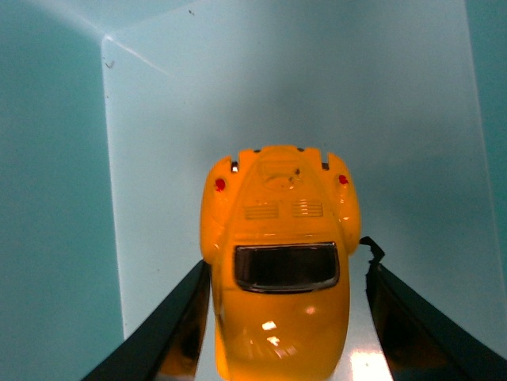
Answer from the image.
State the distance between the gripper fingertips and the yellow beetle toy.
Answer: roughly 23 mm
